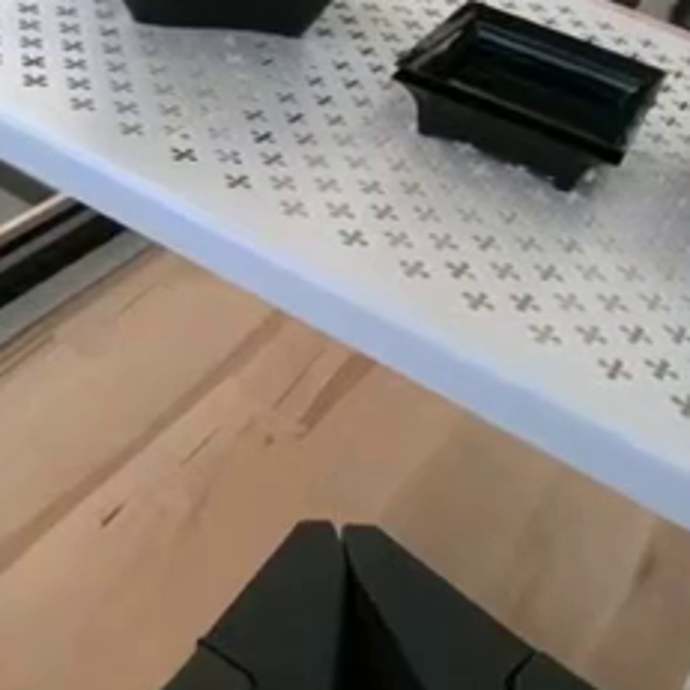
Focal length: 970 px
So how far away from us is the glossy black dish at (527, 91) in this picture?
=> 263 millimeters
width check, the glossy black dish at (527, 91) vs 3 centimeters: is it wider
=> yes
